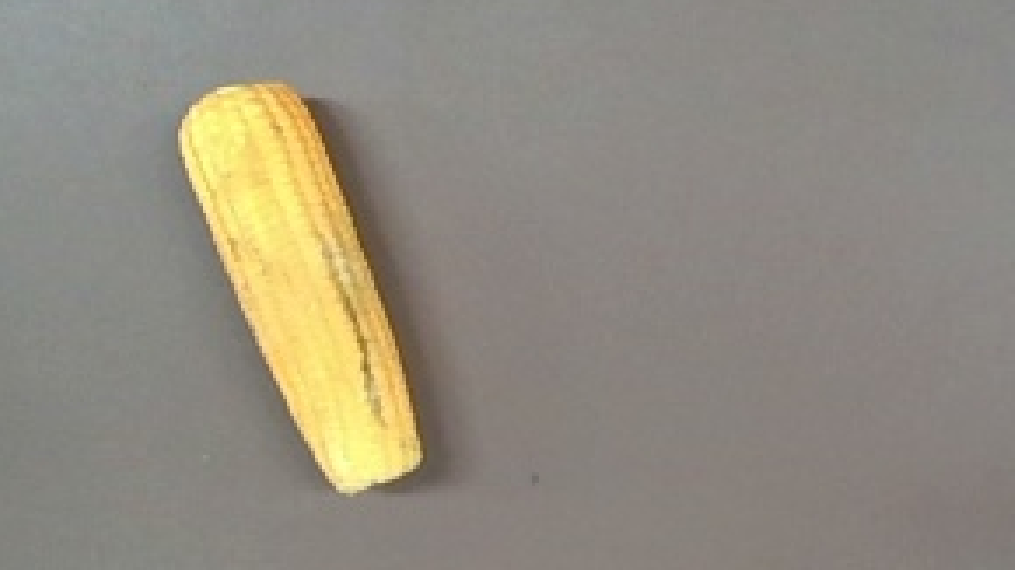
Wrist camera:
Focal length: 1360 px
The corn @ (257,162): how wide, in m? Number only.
0.047
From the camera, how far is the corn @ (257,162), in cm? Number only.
47.7
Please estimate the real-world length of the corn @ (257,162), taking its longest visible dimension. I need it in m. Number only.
0.150
